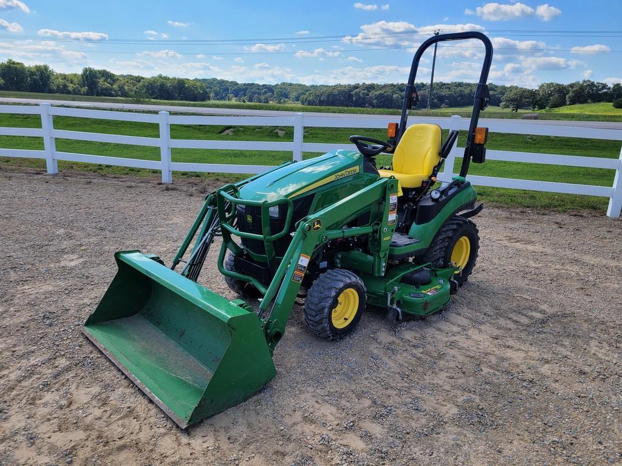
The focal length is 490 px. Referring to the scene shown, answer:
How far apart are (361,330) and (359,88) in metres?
30.4

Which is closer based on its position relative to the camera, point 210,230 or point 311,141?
point 210,230

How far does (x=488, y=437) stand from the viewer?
2807mm

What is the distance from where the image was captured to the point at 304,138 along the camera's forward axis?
67.5ft

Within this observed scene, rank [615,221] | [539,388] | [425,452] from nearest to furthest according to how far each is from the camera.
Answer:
1. [425,452]
2. [539,388]
3. [615,221]

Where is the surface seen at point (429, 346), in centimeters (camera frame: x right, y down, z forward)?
(94, 90, 385)

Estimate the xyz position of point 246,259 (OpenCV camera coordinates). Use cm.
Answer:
(-54, 22, 409)

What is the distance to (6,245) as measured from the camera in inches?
228

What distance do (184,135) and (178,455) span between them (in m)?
18.2

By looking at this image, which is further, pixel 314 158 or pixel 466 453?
pixel 314 158

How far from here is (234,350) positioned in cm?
284

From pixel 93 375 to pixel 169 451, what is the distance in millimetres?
971

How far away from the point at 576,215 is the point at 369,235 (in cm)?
603

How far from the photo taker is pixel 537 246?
6.61m

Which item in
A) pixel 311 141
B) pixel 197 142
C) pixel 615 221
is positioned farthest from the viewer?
pixel 311 141

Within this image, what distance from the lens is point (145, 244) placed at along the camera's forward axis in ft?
19.9

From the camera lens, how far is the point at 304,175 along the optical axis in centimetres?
393

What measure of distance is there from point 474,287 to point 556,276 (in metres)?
1.14

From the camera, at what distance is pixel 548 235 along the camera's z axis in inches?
281

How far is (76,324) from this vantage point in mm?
3906

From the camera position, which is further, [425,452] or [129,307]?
[129,307]

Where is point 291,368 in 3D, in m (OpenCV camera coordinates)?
(-0.14, 0.95, 3.43)

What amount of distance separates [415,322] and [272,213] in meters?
1.62
